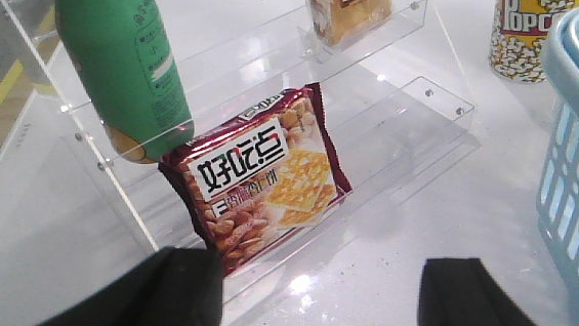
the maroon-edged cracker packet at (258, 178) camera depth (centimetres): 40.1
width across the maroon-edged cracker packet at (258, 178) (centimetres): 13.6
